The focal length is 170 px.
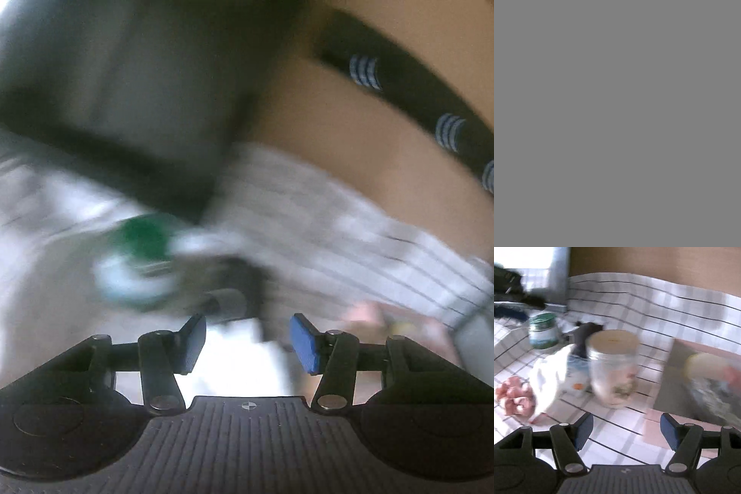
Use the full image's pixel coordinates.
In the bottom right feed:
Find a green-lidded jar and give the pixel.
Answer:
(544,331)

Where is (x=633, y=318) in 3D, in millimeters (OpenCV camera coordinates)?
(38, -129, 426)

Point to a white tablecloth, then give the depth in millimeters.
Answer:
[682,310], 368 millimeters

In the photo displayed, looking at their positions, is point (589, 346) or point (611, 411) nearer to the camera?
point (589, 346)

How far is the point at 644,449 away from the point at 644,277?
34.3cm

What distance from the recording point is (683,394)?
0.768 feet

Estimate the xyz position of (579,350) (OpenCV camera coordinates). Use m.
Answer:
(-0.078, -0.041, 0.356)

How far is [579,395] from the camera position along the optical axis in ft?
0.993

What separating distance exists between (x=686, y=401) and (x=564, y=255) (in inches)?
14.88

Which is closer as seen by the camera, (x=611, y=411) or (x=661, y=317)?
(x=611, y=411)

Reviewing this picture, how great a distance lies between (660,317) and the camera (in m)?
0.414

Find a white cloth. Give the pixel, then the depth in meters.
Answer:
(548, 380), 0.292 meters

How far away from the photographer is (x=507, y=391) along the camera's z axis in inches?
10.61

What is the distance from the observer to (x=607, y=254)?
1.339ft

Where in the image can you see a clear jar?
[613,369]

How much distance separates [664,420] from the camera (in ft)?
0.375

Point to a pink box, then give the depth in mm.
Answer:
(713, 385), 241 mm

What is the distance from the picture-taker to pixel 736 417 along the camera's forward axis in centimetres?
20.6

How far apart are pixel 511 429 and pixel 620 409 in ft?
0.617

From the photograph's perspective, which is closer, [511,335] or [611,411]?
[611,411]

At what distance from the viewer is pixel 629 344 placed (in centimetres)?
24.3

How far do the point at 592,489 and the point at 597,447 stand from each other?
198 millimetres
